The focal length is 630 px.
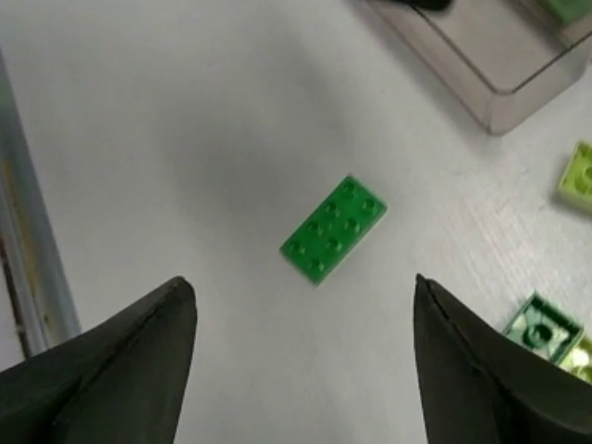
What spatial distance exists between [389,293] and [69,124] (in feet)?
0.848

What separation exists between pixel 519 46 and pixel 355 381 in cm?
23.3

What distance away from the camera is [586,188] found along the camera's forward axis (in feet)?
1.116

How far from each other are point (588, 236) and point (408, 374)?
13.1cm

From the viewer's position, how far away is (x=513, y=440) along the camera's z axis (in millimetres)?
73

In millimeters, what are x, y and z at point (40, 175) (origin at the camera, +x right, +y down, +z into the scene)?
(-179, -33, 448)

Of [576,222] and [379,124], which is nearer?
[576,222]

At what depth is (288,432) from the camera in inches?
14.21

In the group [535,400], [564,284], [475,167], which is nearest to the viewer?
[535,400]

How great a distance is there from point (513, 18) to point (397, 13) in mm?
77

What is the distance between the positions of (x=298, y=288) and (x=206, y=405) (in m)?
0.089

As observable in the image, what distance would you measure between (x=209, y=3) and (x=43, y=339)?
0.847 feet

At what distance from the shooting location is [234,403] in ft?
1.223

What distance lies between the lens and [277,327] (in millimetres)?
379

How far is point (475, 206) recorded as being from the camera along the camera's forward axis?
0.371 meters

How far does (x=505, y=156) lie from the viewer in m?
0.374

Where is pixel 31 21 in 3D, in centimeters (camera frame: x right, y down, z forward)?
(-20.3, -15.4, 48.7)

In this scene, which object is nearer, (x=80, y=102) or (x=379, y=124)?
(x=379, y=124)

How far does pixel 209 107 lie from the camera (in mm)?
430

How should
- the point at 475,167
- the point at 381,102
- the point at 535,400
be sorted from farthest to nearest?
the point at 381,102 → the point at 475,167 → the point at 535,400

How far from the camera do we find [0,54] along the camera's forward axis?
486 millimetres

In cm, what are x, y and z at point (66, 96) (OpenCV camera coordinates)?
(-16.6, -9.1, 46.0)

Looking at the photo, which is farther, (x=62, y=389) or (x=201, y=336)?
(x=201, y=336)
